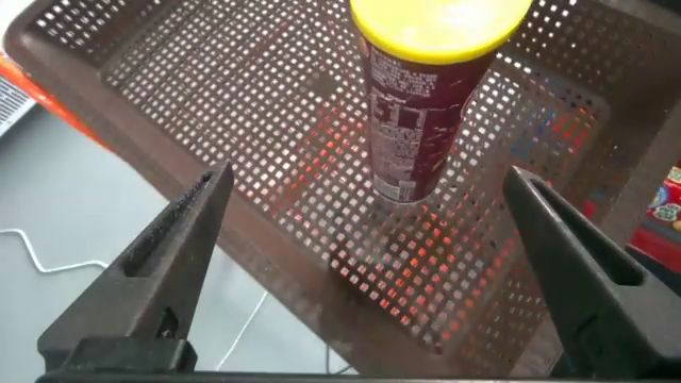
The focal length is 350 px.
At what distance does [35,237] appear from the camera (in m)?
1.232

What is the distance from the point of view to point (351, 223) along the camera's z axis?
1.034 feet

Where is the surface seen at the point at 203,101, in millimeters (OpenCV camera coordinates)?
(-140, -100, 357)

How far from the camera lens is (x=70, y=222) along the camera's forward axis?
1.231 meters

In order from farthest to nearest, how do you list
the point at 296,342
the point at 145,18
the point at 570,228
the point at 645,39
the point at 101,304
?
the point at 296,342, the point at 145,18, the point at 645,39, the point at 570,228, the point at 101,304

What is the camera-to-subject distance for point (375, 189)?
0.314m

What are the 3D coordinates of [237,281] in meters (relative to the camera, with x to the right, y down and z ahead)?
(-0.327, 0.266, 1.117)

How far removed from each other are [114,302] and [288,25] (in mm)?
360

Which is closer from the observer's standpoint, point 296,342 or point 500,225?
point 500,225

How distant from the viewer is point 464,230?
0.301 m

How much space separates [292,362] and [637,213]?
1.009 meters

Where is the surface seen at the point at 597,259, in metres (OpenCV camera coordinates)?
(0.068, 0.016, 0.091)

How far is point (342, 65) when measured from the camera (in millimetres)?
347

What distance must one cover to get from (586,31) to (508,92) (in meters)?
0.072

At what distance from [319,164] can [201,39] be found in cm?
19.5

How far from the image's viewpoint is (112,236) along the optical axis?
3.949 feet

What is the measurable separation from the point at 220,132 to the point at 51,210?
1295 mm

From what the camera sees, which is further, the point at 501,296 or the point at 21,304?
the point at 21,304

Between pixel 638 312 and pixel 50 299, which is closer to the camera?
pixel 638 312

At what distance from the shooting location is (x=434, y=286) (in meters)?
0.293

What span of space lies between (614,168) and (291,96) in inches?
11.14

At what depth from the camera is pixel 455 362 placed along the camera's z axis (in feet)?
0.865

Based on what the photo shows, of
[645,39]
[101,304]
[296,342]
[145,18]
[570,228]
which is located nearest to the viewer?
[101,304]
